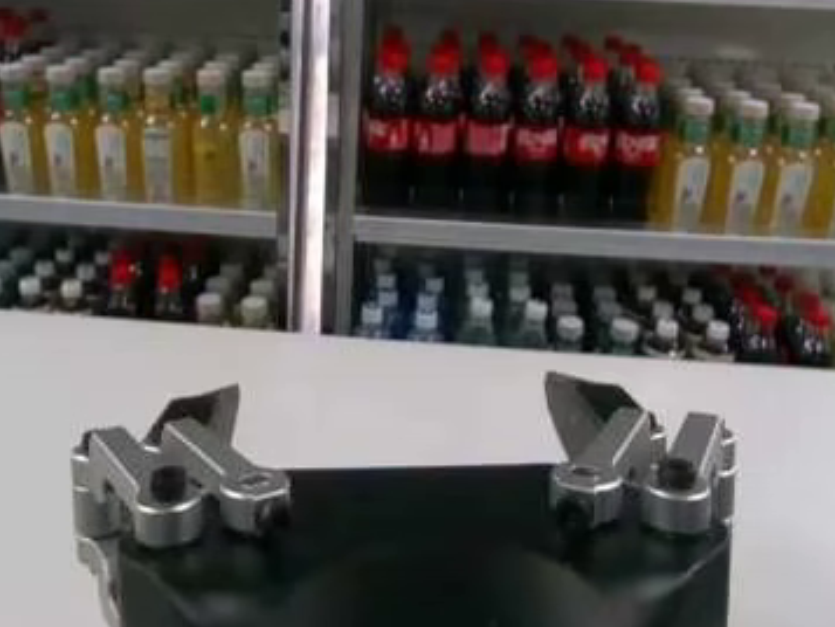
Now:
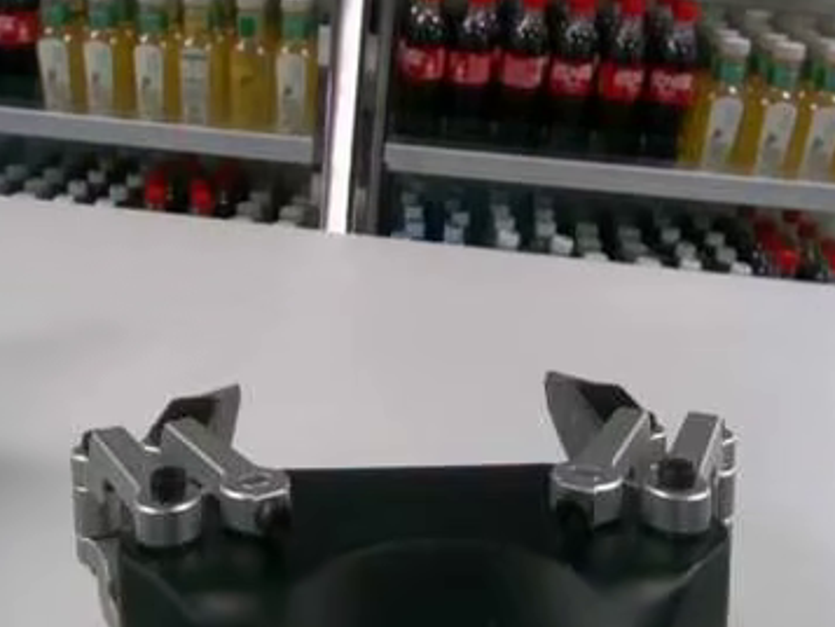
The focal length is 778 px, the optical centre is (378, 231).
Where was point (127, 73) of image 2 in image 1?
[89, 154]
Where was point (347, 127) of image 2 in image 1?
[310, 204]
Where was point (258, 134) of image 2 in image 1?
[223, 210]
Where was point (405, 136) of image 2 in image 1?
[373, 207]
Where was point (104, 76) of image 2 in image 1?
[66, 157]
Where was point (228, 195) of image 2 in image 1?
[197, 269]
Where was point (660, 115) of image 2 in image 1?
[627, 177]
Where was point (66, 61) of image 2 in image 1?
[27, 144]
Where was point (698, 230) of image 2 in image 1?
[674, 287]
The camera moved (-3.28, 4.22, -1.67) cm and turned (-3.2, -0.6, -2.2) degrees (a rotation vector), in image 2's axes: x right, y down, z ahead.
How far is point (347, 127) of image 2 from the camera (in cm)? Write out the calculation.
Same point in image 1: (310, 204)
Lens distortion: small
Without the rotation = (310, 204) rotated by (3.2, 0.6, 2.2) degrees = (320, 158)
Parallax in y = 158 − 127 = 31 px
Pixels from centre = 158 − 231 = -73 px
Depth = (focal length × move down − pixels from centre × move ahead) / parallax = (778 × 4.22 − (-73) × (-1.67)) / 31 = (3283.16 − 121.91) / 31 = 3161.25 / 31 = 102.0 cm
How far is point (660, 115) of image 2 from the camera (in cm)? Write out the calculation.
Same point in image 1: (627, 177)
Lens distortion: small
Without the rotation = (627, 177) rotated by (3.2, 0.6, 2.2) degrees = (640, 143)
Parallax in y = 143 − 115 = 28 px
Pixels from centre = 143 − 231 = -88 px
Depth = (focal length × move down − pixels from centre × move ahead) / parallax = (778 × 4.22 − (-88) × (-1.67)) / 28 = (3283.16 − 146.96) / 28 = 3136.2 / 28 = 112.0 cm
